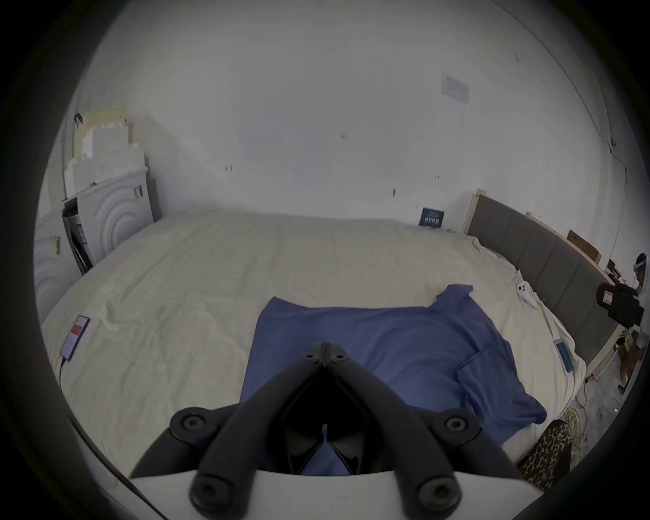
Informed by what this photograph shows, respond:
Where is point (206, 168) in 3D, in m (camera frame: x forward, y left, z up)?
(0.936, 0.729, 0.560)

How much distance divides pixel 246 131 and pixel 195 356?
42.38 inches

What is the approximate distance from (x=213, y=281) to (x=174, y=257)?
0.254 metres

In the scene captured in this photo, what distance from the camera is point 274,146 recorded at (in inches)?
35.63

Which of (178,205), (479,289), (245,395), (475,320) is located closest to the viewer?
(245,395)

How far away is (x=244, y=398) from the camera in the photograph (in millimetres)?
250

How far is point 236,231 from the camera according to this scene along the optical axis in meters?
0.784

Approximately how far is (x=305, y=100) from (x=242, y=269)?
914mm

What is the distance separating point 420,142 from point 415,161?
0.410ft

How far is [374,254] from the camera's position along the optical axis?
28.23 inches

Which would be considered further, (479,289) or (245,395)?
(479,289)

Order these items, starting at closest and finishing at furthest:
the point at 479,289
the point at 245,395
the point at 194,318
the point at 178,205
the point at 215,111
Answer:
the point at 245,395, the point at 194,318, the point at 479,289, the point at 215,111, the point at 178,205

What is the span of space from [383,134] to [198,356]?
47.53 inches

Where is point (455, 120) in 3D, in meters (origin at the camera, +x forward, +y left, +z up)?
(0.793, -0.807, 0.870)

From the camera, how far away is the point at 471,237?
0.965 metres

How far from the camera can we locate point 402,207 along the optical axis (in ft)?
3.623

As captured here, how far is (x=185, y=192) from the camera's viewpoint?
0.996m

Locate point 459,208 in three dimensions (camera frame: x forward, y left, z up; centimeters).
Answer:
(110.0, -93.1, 36.2)

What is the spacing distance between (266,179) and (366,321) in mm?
939

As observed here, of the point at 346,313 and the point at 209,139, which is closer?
the point at 346,313

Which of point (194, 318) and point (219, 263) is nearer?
point (194, 318)

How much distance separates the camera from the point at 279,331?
0.381 meters

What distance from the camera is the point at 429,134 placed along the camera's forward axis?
86.1 cm
